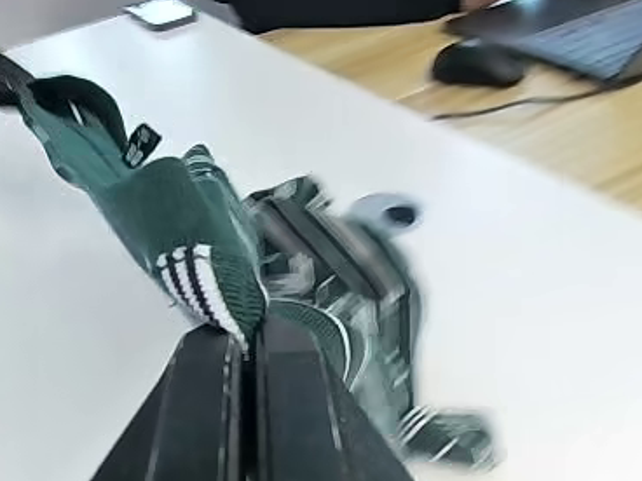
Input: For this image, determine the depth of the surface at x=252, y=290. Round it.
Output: 9 centimeters
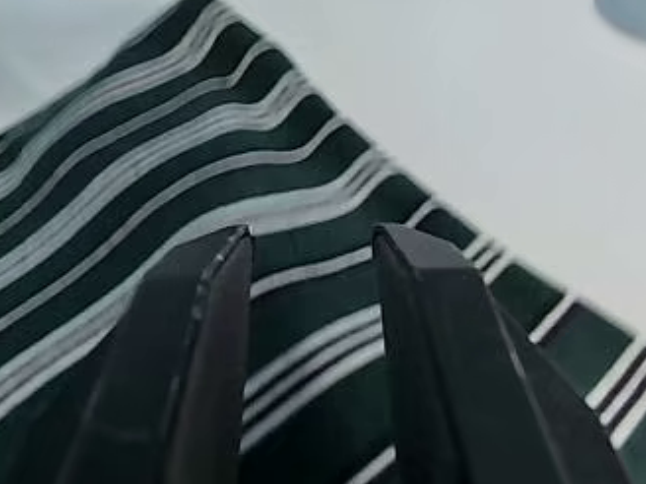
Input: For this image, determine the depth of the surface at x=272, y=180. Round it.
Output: 18 centimeters
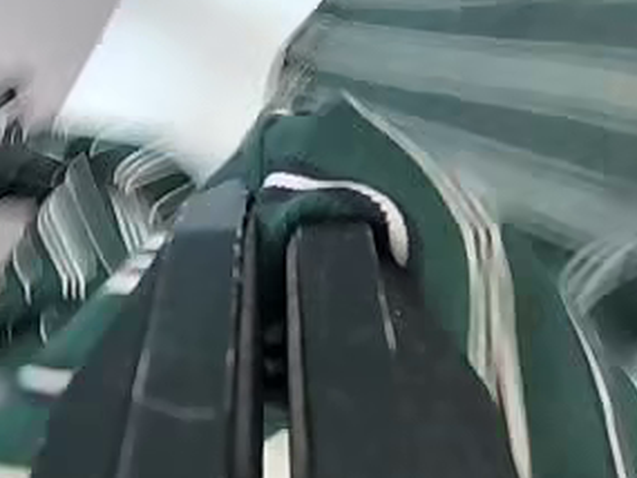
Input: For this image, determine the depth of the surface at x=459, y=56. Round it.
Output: 29 centimeters
